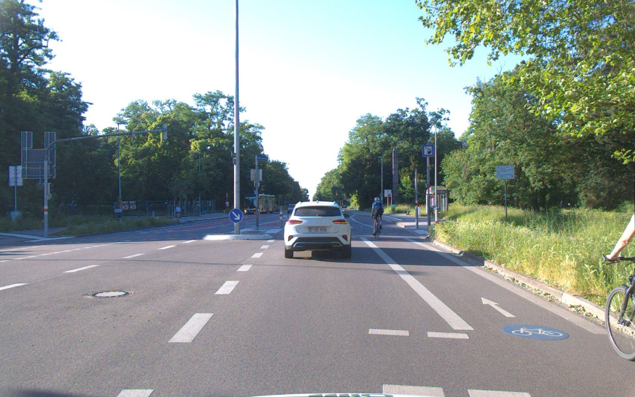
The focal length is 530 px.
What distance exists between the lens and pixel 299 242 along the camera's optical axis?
1337 cm

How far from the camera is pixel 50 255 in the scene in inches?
639

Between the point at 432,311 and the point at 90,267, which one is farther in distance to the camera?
the point at 90,267

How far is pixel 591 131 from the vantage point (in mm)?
9372

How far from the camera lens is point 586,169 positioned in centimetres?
7510

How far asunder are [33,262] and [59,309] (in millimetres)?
7320

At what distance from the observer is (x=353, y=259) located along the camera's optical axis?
13.7 metres

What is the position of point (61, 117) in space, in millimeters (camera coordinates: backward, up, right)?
(-51750, 7167, -25371)

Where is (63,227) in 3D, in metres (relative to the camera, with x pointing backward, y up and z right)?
(-38.57, -2.24, -18.70)

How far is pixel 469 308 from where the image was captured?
7.75 meters

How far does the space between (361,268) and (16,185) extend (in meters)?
31.9

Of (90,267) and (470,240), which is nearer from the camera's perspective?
(90,267)

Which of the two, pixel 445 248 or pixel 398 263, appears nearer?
pixel 398 263

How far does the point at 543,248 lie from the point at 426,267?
2.50m

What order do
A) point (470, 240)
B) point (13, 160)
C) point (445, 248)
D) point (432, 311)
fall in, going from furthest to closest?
point (13, 160) > point (445, 248) > point (470, 240) > point (432, 311)

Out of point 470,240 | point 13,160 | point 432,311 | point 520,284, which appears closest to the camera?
point 432,311

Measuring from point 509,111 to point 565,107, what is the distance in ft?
179

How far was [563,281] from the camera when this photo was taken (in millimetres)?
9066

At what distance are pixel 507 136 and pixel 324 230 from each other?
52.6 m

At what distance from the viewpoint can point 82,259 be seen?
14356 mm

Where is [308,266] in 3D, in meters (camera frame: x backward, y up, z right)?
(-12.34, -1.58, -0.34)

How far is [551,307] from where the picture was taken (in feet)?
25.7

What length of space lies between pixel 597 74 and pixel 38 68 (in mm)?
40694
